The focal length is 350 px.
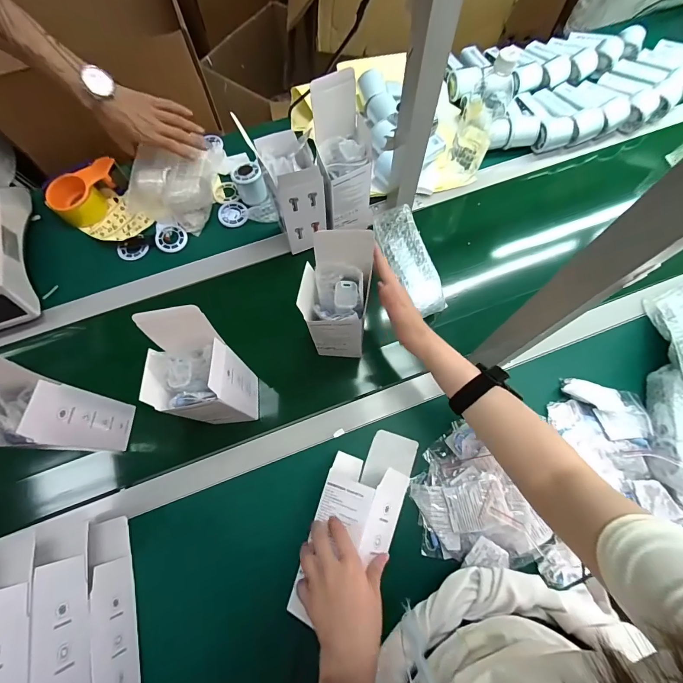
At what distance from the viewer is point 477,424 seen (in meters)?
0.402

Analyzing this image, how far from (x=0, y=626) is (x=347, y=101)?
714 mm

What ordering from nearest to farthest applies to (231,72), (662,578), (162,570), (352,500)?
(662,578) → (352,500) → (162,570) → (231,72)

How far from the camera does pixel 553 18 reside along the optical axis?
57.54 inches

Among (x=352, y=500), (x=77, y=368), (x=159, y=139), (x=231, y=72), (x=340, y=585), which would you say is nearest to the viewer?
(x=340, y=585)

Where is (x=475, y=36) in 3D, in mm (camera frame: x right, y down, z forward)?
(389, -883, 1002)

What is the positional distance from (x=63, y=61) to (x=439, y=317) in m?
0.698

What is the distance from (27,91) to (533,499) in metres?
1.017

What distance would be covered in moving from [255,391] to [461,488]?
33.1 centimetres

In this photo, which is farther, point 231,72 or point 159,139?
point 231,72

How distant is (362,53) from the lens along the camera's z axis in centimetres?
103.1

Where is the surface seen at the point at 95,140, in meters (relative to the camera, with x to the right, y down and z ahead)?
(-0.527, -0.430, 0.741)

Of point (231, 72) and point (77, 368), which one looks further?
point (231, 72)

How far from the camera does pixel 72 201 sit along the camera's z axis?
66.8cm

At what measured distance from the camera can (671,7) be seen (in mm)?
784

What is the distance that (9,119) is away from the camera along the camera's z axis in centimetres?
63.1

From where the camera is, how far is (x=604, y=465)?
47.8cm

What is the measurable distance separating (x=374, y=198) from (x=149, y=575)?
719 millimetres

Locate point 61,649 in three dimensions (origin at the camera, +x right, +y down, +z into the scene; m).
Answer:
(-0.296, 0.326, 0.366)

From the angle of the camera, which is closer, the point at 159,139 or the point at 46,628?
the point at 46,628

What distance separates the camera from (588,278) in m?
0.360

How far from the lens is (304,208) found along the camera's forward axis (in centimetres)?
54.4

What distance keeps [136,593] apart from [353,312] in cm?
48.1
